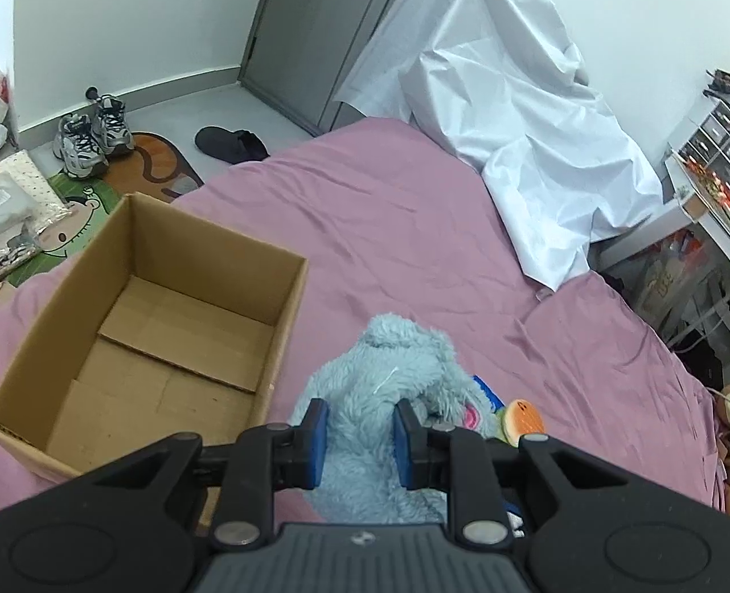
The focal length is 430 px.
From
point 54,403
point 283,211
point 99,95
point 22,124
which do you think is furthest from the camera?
point 99,95

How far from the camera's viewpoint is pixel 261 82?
4.901 feet

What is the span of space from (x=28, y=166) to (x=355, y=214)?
40.56 inches

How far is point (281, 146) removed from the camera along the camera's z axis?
1.358 m

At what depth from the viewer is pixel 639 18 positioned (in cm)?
71.1

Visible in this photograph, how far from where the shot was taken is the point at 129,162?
104.8cm

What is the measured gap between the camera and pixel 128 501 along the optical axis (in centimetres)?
6.0

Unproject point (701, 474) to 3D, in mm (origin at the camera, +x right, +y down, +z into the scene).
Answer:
(539, 278, 471)

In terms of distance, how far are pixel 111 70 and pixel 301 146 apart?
0.999 m

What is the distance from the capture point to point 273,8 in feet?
4.243

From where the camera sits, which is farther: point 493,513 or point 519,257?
point 519,257

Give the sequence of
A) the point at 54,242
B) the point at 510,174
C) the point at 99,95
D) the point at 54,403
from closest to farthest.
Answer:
1. the point at 54,403
2. the point at 510,174
3. the point at 54,242
4. the point at 99,95

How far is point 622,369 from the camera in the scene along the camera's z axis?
51.8 centimetres

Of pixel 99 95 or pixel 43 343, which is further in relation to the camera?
pixel 99 95

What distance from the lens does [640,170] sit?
665mm

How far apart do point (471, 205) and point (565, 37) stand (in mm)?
572

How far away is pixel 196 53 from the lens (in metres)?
1.271

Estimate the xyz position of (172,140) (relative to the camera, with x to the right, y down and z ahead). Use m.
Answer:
(-0.606, -0.495, 1.182)

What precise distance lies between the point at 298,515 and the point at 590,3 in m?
1.193

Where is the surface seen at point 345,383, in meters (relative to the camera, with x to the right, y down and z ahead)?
(-0.007, 0.032, 0.154)

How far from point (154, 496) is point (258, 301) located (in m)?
0.290

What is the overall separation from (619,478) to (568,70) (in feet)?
3.123
